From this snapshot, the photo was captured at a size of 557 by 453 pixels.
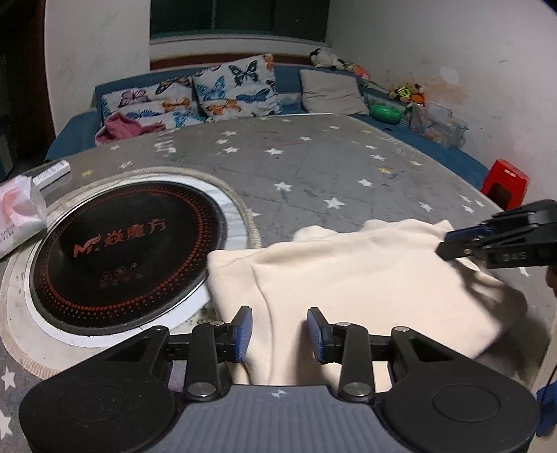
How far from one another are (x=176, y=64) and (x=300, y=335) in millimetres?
2210

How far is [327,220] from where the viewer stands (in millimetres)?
295

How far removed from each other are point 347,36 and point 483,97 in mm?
1685

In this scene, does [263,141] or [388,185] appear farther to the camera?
[263,141]

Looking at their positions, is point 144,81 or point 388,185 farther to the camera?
point 144,81

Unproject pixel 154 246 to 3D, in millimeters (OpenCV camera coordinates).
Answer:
(-125, 18, 248)

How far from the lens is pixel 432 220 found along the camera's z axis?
319mm

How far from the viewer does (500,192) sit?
1.325 m

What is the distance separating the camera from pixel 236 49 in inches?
83.01

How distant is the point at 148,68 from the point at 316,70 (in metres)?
1.372

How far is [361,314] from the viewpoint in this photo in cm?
17.6

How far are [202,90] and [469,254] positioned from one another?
6.027ft

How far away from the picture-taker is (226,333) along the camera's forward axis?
0.336ft

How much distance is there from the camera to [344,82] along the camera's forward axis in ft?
6.912

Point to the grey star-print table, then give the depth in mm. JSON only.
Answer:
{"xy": [314, 174], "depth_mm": 384}

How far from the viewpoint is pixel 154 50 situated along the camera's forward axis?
1737mm

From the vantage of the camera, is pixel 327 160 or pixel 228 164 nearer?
pixel 228 164

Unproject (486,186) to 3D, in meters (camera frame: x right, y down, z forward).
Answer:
(1.418, -0.305, 1.401)

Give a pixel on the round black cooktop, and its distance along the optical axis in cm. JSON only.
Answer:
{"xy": [124, 247], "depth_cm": 24.3}
